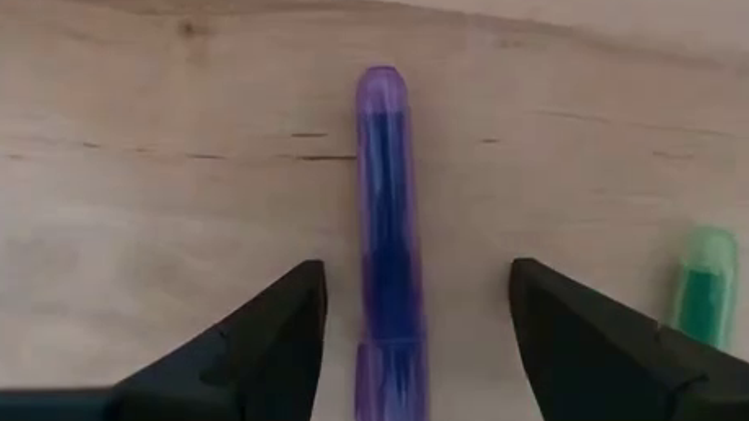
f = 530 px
the purple marker @ column 390, row 356 from gripper fingertips: 1.5 cm
wrist frame vert delta from the tool axis to the green marker @ column 705, row 297: down: 0.2 cm
lateral correction for the green marker @ column 705, row 297: right
